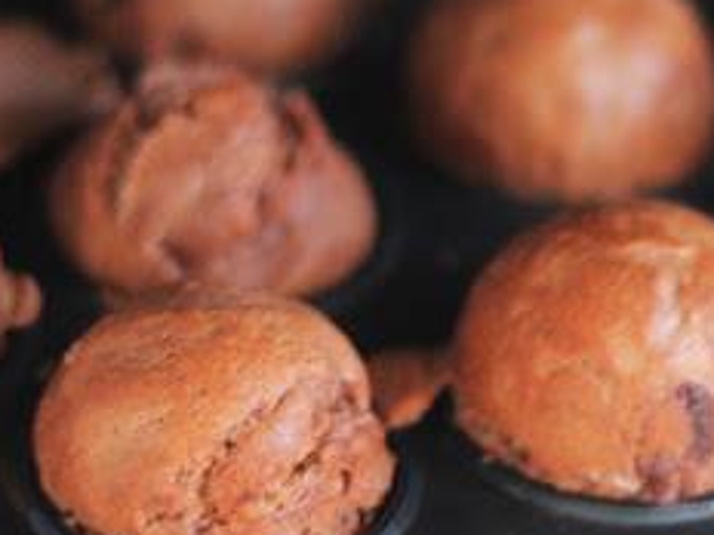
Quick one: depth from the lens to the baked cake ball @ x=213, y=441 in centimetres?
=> 41.8cm
